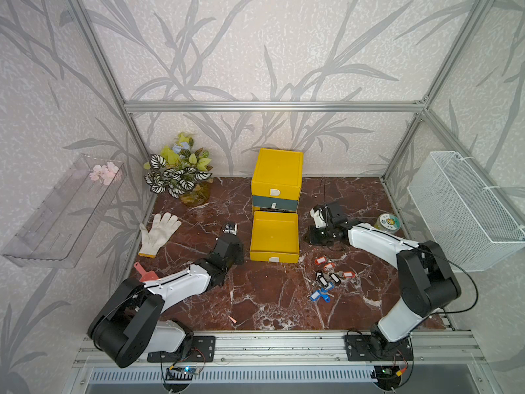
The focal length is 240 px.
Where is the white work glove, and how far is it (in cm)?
(163, 226), 103.6 cm
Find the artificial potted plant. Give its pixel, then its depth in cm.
(182, 170), 87.9 cm
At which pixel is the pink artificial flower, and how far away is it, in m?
(106, 173), 0.783 m
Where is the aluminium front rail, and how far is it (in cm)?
(429, 347), 76.5 cm
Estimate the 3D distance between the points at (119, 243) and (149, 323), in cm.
64.6
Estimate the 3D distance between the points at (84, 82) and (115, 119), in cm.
17.4
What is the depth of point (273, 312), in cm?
82.3
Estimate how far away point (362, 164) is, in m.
1.23
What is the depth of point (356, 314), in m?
0.82
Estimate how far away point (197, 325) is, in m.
0.80
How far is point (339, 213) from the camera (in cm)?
75.5
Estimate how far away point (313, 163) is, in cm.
122.1
